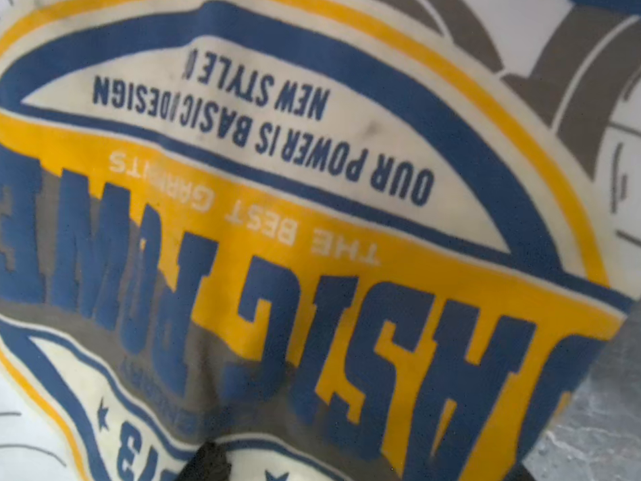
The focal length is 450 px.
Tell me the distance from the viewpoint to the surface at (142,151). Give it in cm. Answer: around 9.0 cm
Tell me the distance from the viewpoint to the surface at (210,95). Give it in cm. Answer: around 8.2 cm
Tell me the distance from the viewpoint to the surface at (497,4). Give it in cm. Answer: around 6.6 cm
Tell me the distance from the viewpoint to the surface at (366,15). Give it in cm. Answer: around 7.2 cm
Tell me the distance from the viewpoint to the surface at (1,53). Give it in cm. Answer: around 9.9 cm
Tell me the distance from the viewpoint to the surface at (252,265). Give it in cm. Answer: around 8.6 cm
